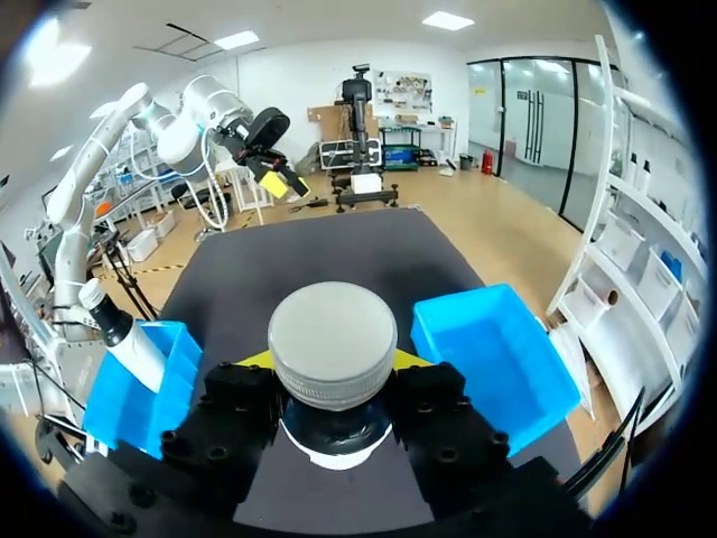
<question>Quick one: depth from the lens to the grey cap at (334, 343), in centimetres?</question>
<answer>Maybe 7.1 centimetres.</answer>
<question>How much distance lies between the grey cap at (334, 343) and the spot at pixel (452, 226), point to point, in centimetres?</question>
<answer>approx 228.4 centimetres</answer>
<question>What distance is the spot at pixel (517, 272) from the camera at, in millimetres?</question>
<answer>1491 millimetres, roughly.</answer>
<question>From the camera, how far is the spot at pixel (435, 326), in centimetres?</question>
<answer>It's roughly 32.3 centimetres from the lens.</answer>
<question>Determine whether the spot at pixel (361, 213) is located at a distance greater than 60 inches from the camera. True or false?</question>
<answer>False</answer>
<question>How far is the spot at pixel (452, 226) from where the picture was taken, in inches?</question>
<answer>I'd say 82.1 inches.</answer>
